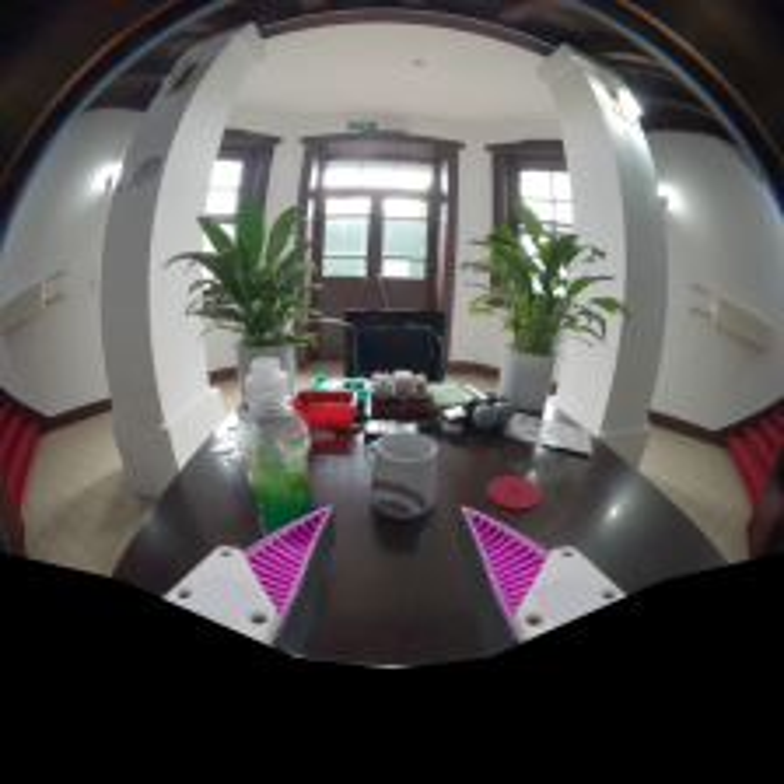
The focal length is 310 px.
(1) Tell me whether the pale cup at (407, 474) needs to go down or up in the image to reach the dark double door at (376, 239).
Solution: up
(2) which way does the red container at (330, 411) move in the image to get to the dark double door at (376, 239), up or down?
Solution: up
(3) From what you can see, is the pale cup at (407, 474) too wide to fit between fingers opened to 0.059 m? Return a boolean.
Solution: True
(4) Toward the dark double door at (376, 239): does the pale cup at (407, 474) go closer to the camera or farther from the camera?
Solution: farther
(5) Look at the red container at (330, 411). Is the dark double door at (376, 239) closer to the camera than that, or farther?
Solution: farther
